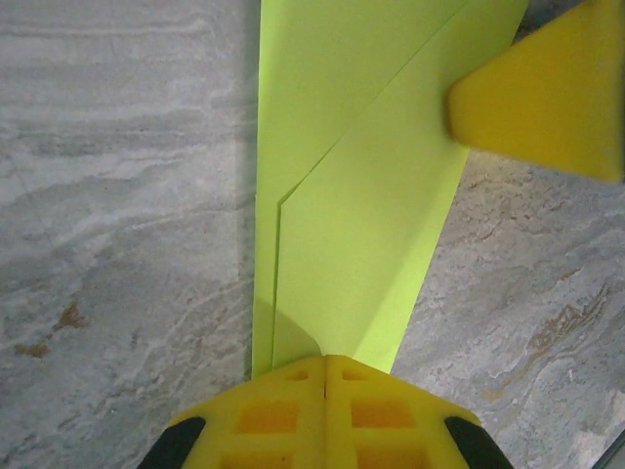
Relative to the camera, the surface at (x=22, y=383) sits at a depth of 2.6 in.
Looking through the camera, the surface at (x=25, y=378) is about 2.6 in away.
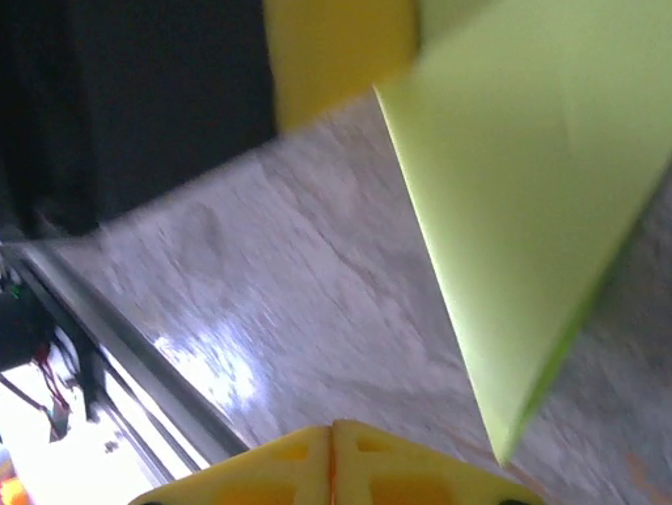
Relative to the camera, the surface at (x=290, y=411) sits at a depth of 6.8 in.
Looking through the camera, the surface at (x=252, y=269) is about 6.7 in away.
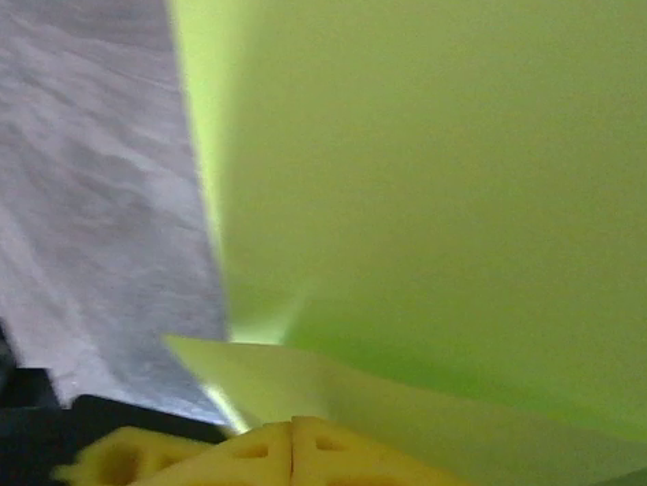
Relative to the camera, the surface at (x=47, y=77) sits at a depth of 6.5 in.
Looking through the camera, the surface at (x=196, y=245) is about 5.3 in away.
